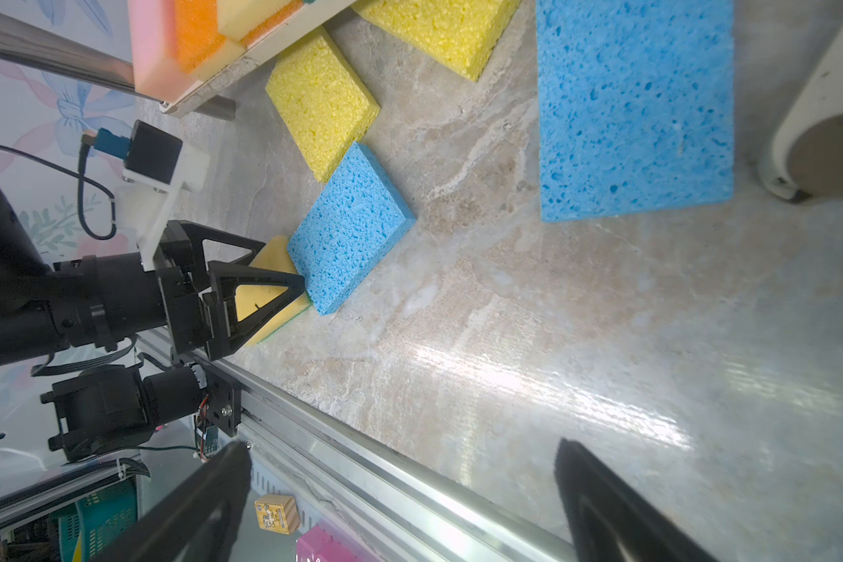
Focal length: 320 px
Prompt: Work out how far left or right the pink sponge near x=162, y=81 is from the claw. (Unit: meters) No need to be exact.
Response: 0.22 m to the left

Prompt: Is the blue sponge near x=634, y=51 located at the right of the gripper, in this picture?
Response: Yes

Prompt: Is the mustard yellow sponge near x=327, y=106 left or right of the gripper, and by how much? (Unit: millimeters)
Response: 69 mm to the left

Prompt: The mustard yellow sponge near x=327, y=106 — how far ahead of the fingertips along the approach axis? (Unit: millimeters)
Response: Around 232 mm

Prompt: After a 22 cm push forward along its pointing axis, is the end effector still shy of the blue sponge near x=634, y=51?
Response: No

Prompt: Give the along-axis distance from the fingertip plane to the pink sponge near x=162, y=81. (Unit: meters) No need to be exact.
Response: Around 0.26 m

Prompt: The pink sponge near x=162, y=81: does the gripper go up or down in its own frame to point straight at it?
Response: Up

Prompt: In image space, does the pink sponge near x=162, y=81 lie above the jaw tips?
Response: Yes

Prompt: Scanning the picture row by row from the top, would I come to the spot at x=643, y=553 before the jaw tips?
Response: No

